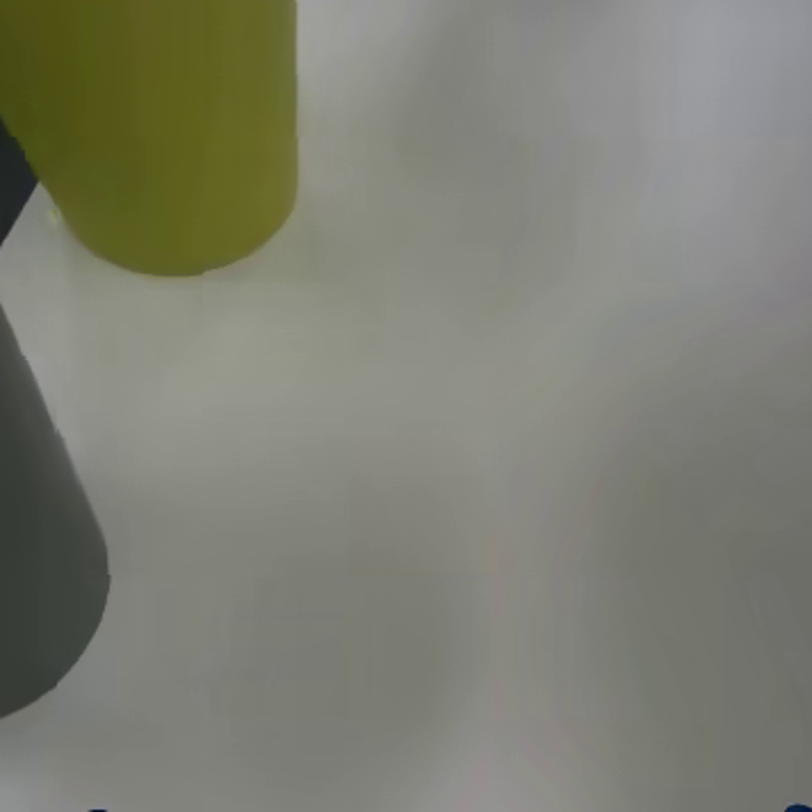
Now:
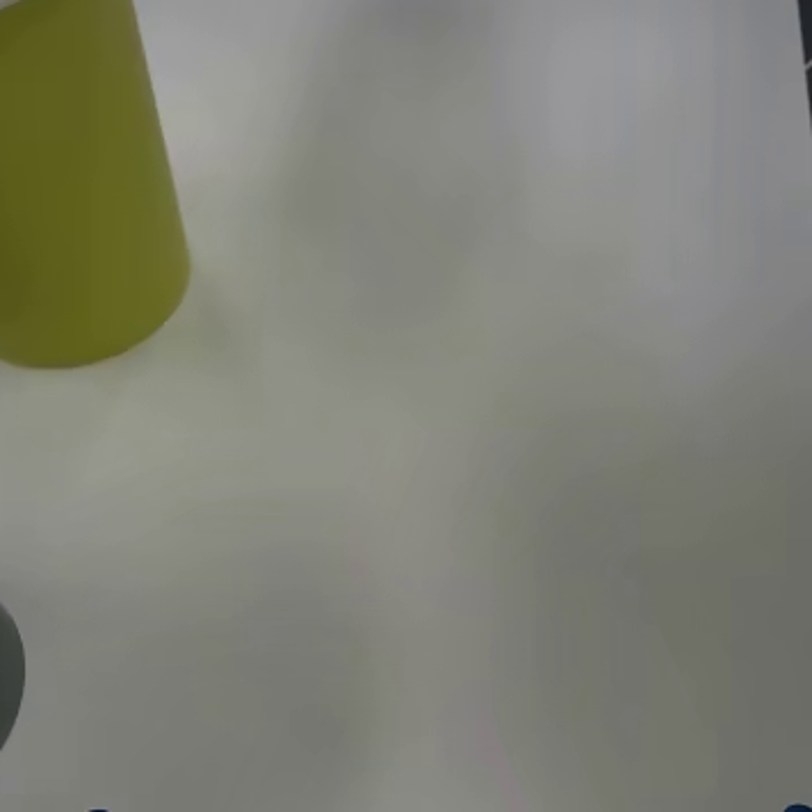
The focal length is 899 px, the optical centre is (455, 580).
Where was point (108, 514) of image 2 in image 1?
[200, 431]
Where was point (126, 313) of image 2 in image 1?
[235, 226]
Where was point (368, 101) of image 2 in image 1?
[492, 32]
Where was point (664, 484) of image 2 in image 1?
[760, 474]
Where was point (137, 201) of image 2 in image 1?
[267, 112]
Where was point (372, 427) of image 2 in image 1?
[473, 377]
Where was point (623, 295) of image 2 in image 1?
[736, 274]
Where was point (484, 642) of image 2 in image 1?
[569, 609]
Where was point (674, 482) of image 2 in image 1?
[769, 473]
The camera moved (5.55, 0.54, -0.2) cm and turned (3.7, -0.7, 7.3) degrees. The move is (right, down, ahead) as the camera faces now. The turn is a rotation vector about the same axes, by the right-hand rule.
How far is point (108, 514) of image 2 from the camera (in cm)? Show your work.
Match in image 1: (200, 431)
Lens distortion: small
Corrected for the turn = (200, 431) rotated by (-3.7, 0.7, -7.3) degrees = (201, 523)
Disparity in x = 201 - 108 = 93 px
Pixels from centre = 201 - 455 = -254 px
Depth = (focal length · move right - pixels from centre · move ahead) / disparity = (899 · 5.55 - (-254) · (-0.2)) / 93 = (4989.45 - 50.8) / 93 = 4938.65 / 93 = 53.1 cm
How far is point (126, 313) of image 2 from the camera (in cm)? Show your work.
Match in image 1: (235, 226)
Lens distortion: small
Corrected for the turn = (235, 226) rotated by (-3.7, 0.7, -7.3) degrees = (213, 321)
Disparity in x = 213 - 126 = 87 px
Pixels from centre = 213 - 455 = -242 px
Depth = (focal length · move right - pixels from centre · move ahead) / disparity = (899 · 5.55 - (-242) · (-0.2)) / 87 = (4989.45 - 48.4) / 87 = 4941.05 / 87 = 56.8 cm
